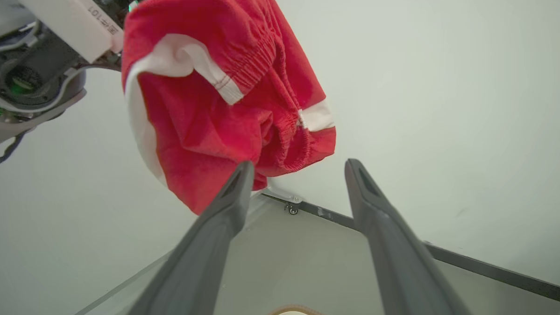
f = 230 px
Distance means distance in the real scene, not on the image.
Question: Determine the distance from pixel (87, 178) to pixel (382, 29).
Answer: 867 mm

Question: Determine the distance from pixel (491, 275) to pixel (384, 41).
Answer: 742 mm

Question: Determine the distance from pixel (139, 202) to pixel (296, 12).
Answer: 779 mm

